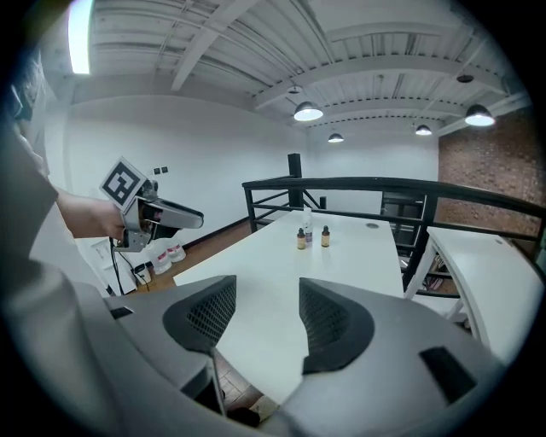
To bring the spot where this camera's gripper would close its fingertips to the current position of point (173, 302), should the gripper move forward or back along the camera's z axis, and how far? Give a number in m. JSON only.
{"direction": "back", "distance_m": 0.050}

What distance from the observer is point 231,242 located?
2.20 metres

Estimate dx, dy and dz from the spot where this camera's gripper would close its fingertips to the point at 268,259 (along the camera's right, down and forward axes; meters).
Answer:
(-0.002, 0.109, 0.327)

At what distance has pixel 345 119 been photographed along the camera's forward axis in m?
4.13

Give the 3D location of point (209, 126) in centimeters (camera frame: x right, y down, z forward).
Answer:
(-117.3, -166.2, 206.1)

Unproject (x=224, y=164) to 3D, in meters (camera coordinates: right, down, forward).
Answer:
(-0.939, -1.005, 2.464)

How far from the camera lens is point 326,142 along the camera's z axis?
16.137 feet

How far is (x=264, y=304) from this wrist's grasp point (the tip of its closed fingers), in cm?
22.9

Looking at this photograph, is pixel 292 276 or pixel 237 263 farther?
pixel 237 263

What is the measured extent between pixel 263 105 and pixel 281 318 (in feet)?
11.90

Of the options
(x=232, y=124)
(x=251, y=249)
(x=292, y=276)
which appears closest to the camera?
(x=292, y=276)

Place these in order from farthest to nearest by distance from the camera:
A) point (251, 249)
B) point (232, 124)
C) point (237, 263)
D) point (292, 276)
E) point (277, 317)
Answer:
point (232, 124) → point (251, 249) → point (237, 263) → point (292, 276) → point (277, 317)

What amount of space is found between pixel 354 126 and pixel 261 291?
623.7 cm

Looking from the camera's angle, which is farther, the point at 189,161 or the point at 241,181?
the point at 241,181

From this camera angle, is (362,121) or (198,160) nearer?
(198,160)

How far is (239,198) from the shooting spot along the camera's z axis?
9.380 ft

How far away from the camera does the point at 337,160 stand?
489.4cm

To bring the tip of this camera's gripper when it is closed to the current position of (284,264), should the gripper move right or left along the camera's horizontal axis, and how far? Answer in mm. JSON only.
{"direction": "right", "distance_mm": 52}

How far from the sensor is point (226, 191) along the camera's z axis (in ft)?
8.49

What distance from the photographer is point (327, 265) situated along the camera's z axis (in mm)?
364

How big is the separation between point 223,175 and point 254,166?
0.89 metres

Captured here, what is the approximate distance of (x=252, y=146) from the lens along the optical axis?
9.570 ft

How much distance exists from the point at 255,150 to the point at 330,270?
323.4 centimetres

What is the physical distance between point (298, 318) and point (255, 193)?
2972mm

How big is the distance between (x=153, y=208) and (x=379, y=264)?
0.58m

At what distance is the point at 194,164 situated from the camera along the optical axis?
2.02 metres

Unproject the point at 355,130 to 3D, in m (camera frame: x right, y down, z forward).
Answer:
(3.381, -3.330, 4.074)
